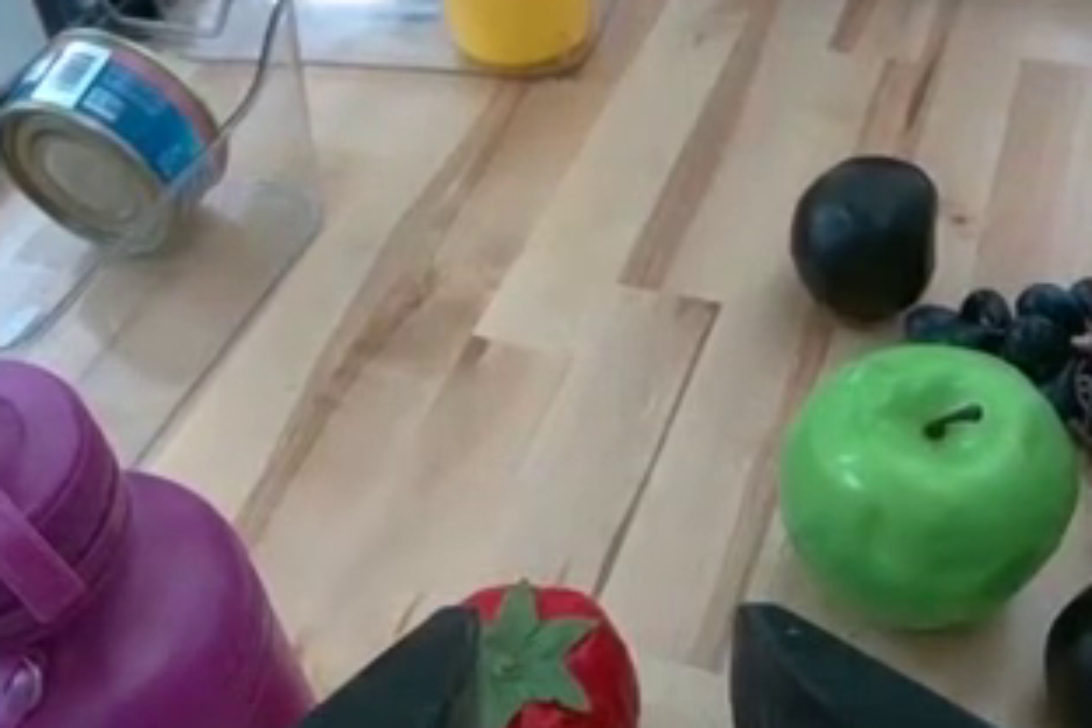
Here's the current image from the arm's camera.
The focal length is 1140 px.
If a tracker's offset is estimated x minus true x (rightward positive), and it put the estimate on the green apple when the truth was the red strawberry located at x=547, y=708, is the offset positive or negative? positive
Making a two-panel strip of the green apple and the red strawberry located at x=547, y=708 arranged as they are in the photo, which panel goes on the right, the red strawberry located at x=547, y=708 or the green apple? the green apple
